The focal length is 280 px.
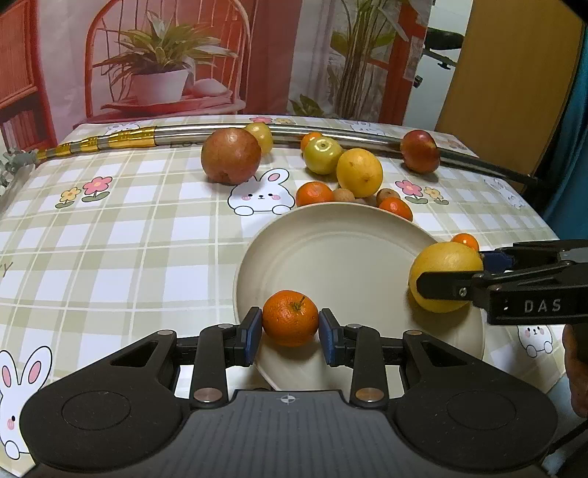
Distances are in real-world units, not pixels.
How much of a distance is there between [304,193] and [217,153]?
0.319 ft

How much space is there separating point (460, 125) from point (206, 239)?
0.71 metres

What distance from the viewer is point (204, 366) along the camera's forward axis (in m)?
0.07

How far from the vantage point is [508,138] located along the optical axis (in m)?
0.48

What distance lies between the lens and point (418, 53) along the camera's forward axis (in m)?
0.59

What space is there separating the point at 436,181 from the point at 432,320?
0.892ft

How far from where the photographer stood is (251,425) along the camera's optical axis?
1.95 inches

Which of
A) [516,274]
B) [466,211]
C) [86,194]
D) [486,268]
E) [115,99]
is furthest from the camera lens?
[115,99]

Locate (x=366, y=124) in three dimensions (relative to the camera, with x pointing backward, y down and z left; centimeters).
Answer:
(-51.9, -25.9, -16.5)

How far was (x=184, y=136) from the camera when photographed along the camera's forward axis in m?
0.35

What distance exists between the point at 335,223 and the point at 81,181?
320mm

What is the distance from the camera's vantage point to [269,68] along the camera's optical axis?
57.5 centimetres

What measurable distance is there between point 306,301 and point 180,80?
63.4 centimetres

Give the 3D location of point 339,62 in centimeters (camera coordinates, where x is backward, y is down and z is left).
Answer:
(-59.4, -48.8, -13.6)

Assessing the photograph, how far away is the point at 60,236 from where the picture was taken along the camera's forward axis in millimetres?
211

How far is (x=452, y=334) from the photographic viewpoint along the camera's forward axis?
0.18 meters

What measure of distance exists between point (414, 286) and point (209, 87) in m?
0.64

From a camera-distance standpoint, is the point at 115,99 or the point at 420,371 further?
the point at 115,99

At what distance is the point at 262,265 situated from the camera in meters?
0.21

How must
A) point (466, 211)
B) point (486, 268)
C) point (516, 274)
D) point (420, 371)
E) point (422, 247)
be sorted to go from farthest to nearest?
point (466, 211) > point (422, 247) > point (486, 268) > point (516, 274) > point (420, 371)

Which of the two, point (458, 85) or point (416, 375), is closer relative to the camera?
point (416, 375)

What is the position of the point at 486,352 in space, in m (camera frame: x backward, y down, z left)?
(-0.184, 0.092, -0.175)
